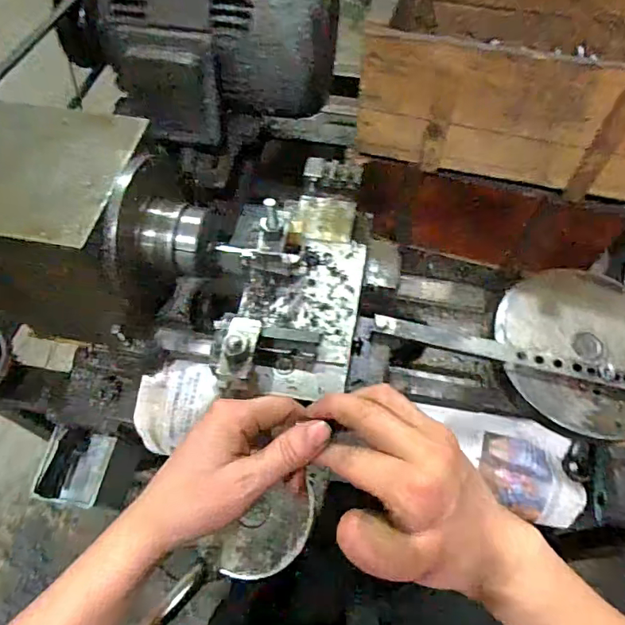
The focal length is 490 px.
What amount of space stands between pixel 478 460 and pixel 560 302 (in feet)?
0.67

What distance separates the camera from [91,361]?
0.65m

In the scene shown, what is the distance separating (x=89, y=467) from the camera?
654 millimetres

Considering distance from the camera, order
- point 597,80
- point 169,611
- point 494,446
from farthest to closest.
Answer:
1. point 494,446
2. point 597,80
3. point 169,611

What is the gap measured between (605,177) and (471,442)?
13.10 inches

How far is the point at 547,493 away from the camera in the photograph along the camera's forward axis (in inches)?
22.36

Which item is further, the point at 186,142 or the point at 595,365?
the point at 186,142

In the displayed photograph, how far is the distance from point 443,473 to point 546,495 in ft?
1.32

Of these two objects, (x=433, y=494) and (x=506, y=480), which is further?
(x=506, y=480)

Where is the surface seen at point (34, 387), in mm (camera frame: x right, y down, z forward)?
(-366, 99, 648)

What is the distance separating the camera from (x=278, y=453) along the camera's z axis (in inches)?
10.90

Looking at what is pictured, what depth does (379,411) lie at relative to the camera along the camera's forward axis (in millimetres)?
280

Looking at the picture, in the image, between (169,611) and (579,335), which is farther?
(579,335)

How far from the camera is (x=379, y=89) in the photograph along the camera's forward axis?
1.726ft

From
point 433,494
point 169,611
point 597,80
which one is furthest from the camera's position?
point 597,80

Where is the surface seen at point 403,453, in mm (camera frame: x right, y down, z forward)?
(48, 74, 258)

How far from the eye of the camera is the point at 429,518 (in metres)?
0.24

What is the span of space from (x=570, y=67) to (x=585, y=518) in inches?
19.16

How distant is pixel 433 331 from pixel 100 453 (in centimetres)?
47.0

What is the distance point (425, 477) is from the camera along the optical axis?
0.804 feet

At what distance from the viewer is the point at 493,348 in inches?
19.80

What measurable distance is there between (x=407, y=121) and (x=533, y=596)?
1.533 ft

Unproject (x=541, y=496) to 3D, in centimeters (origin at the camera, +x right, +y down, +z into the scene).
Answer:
(26.5, 21.3, 57.0)
